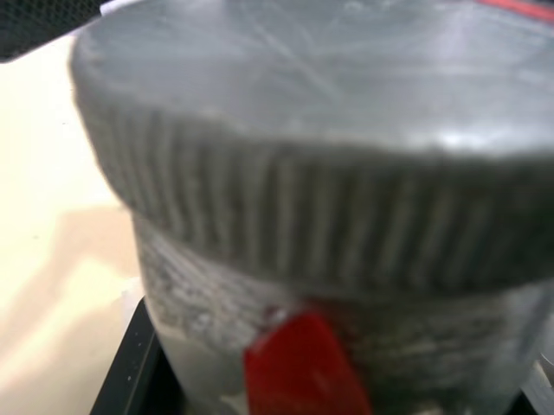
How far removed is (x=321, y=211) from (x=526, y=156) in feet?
0.190

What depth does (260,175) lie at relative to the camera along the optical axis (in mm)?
101

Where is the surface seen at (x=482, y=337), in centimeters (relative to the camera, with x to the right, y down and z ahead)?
(4.0, 2.5, 6.5)

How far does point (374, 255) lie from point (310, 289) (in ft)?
0.068

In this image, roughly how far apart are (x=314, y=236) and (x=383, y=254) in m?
0.020

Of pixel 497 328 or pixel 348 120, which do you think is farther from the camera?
pixel 348 120

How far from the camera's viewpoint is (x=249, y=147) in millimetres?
102

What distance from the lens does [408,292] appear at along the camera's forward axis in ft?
0.307

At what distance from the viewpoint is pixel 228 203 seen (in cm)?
10.6

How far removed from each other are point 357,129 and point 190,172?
0.054 meters

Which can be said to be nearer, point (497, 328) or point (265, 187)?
point (497, 328)

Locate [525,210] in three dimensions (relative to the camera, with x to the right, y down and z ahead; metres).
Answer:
(0.068, 0.000, 0.092)

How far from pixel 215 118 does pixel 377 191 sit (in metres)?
0.055

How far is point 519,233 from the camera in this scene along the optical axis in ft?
0.305

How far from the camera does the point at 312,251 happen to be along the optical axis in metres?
0.100

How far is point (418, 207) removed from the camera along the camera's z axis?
0.095 meters

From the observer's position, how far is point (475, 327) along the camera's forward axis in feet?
0.220

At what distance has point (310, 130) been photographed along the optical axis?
0.104 meters

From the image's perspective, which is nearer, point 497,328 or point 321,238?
point 497,328

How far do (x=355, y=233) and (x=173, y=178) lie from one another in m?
0.061

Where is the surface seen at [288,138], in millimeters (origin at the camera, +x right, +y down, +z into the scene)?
(3, -21, 102)
